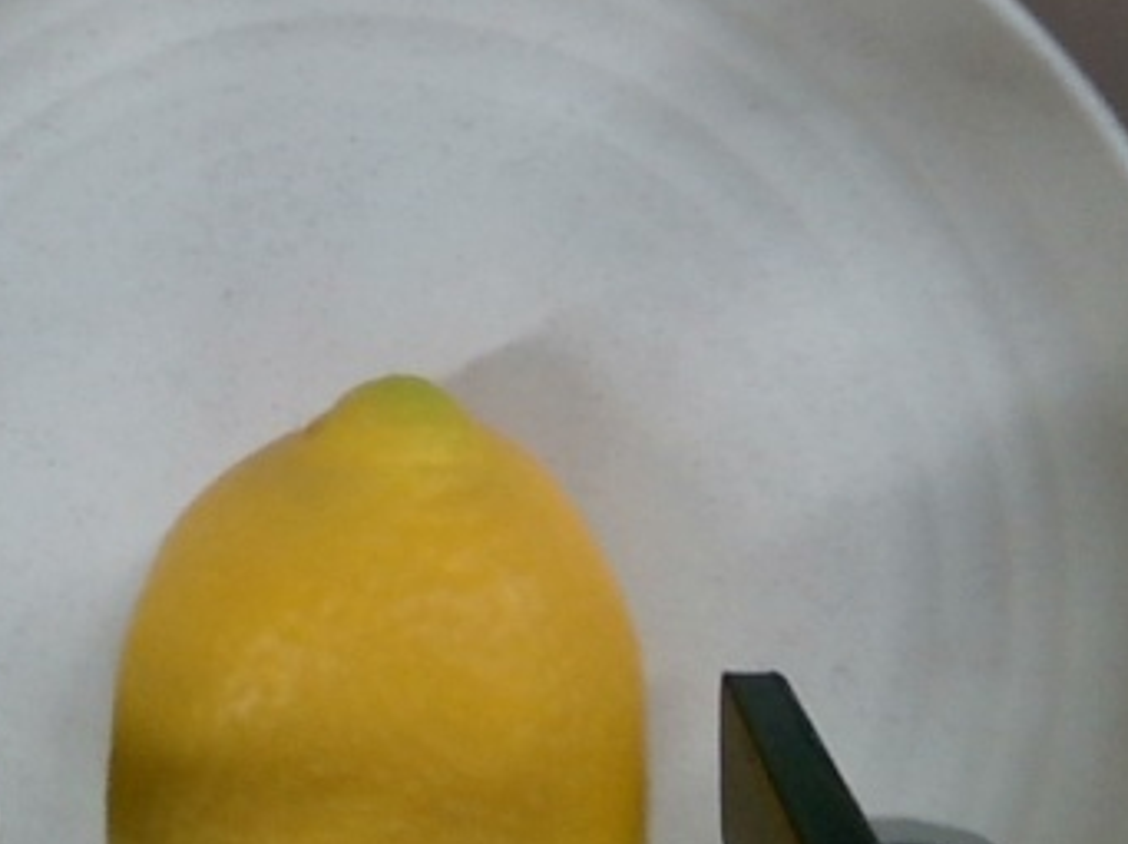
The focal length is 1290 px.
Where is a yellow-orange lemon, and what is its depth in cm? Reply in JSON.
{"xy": [382, 709], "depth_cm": 12.6}
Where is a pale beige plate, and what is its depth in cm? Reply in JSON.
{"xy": [861, 263], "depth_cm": 16.8}
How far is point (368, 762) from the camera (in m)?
0.126
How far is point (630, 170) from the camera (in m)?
0.172
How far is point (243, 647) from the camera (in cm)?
13.0
